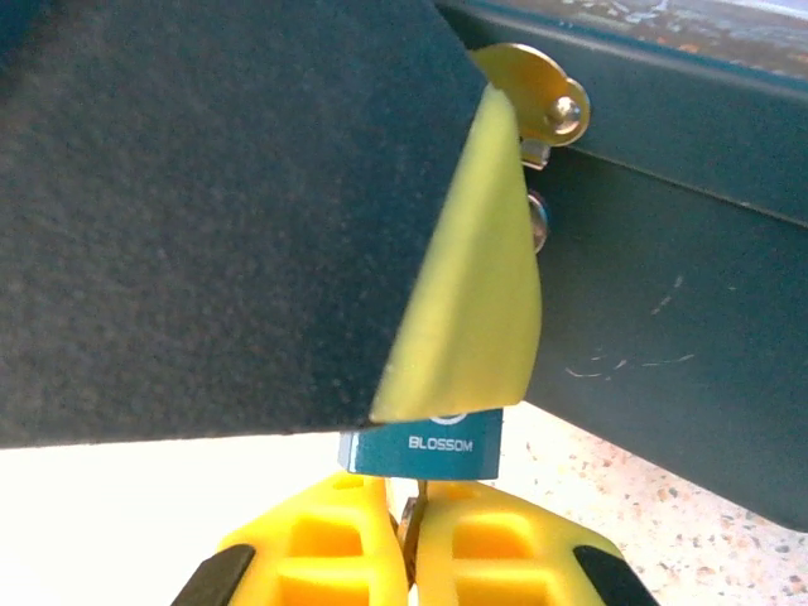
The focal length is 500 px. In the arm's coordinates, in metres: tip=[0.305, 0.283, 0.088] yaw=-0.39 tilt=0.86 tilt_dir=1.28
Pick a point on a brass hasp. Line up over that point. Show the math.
Brass hasp: pixel (538, 92)
Going straight down, the gripper lands at: (413, 491)
Offset right in the image ~ 0.024 m
Offset up in the image ~ 0.052 m
Image right, in the arm's axes = (cos(yaw), sin(yaw)) = (cos(-0.39), sin(-0.39)) = (0.925, -0.380)
Image up, in the arm's axes = (-sin(yaw), cos(yaw)) = (0.380, 0.925)
Move = offset right * image right + offset up * image up = 0.024 * (0.925, -0.380) + 0.052 * (0.380, 0.925) = (0.042, 0.039) m
Target = tip + move = (0.305, 0.283) + (0.042, 0.039) = (0.347, 0.322) m
Length of the move = sqrt(0.042**2 + 0.039**2) = 0.057 m
Lined up already (within 0.02 m)? 0.057 >= 0.02, so no
